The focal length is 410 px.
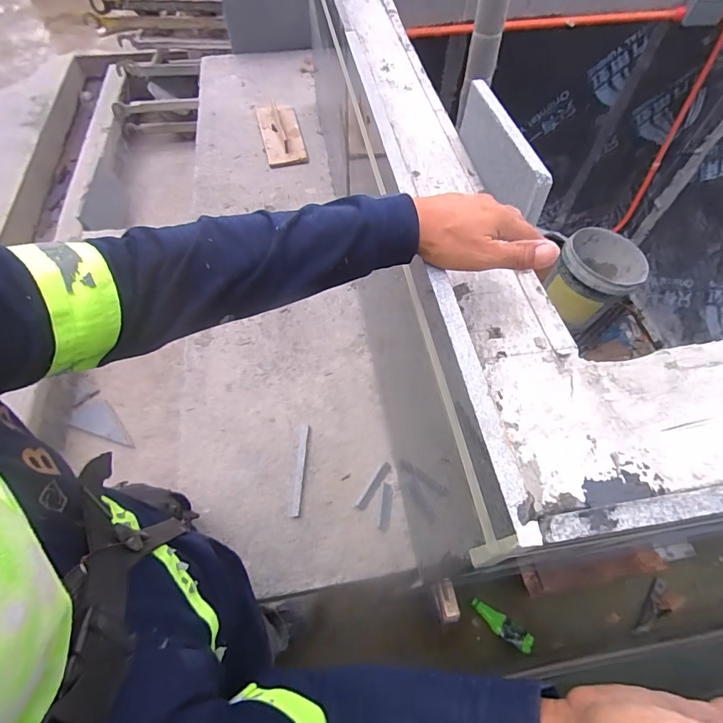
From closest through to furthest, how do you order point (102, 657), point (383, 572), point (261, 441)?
point (102, 657) → point (383, 572) → point (261, 441)

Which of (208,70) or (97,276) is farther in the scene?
(208,70)

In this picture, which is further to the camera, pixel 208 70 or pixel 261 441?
pixel 208 70

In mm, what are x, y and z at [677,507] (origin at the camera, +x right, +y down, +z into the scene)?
(222, 103, 290)

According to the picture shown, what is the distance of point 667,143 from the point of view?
61.29 inches

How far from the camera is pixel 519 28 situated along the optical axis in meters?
1.174

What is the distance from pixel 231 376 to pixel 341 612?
2.547 ft

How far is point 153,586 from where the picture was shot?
30.3cm

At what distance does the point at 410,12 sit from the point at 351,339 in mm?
970

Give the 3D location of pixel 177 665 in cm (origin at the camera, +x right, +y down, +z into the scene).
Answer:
(-11.0, 18.2, 24.6)

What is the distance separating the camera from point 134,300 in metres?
0.338

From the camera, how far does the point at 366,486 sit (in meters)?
0.788

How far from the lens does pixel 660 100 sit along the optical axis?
147.1 cm

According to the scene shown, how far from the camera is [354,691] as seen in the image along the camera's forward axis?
355mm

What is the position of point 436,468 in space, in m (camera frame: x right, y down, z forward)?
(0.145, 0.208, 0.798)

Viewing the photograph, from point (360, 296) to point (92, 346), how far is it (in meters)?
0.776

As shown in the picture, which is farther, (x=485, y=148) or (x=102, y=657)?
(x=485, y=148)

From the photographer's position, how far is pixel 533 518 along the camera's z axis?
0.933ft

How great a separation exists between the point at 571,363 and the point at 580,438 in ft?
0.295

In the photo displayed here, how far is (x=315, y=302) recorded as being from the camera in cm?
104.3

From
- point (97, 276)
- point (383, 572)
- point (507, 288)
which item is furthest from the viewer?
point (383, 572)

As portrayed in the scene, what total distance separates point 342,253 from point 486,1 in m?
0.840

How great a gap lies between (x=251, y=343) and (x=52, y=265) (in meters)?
0.666
